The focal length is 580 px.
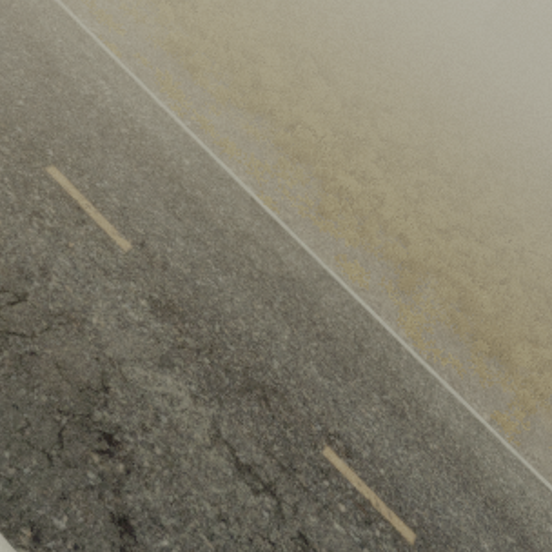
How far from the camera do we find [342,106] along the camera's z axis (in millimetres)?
18511

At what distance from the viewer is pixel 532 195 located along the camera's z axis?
2379 centimetres

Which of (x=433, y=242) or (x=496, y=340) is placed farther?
(x=433, y=242)

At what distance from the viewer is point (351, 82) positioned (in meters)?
19.3

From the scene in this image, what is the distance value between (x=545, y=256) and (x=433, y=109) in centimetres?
731

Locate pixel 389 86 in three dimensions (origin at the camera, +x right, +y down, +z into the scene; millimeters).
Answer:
(4444, -7417, 21434)

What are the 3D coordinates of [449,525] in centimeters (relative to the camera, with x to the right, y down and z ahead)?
(268, 370, 932)

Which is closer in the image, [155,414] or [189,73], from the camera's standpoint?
[155,414]

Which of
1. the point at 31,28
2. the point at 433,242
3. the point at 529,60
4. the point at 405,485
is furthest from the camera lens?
the point at 529,60

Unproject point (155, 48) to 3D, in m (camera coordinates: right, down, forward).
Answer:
(-2.85, -5.48, 13.42)

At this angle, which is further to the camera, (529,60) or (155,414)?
(529,60)

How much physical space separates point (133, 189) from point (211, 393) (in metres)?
3.66

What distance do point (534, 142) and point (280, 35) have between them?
18.1 meters

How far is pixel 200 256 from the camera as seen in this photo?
31.8 feet

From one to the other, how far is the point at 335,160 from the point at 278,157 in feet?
6.68

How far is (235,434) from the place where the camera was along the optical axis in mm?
8088

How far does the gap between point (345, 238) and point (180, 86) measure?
5.18 m

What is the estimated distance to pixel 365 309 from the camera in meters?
11.7

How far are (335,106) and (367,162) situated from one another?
8.21 feet

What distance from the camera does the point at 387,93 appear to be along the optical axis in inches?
796

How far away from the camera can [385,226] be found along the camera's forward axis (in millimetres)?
14571

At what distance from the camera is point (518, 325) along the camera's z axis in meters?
15.1

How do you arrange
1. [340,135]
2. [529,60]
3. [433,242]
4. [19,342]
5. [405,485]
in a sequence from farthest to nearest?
[529,60] → [340,135] → [433,242] → [405,485] → [19,342]
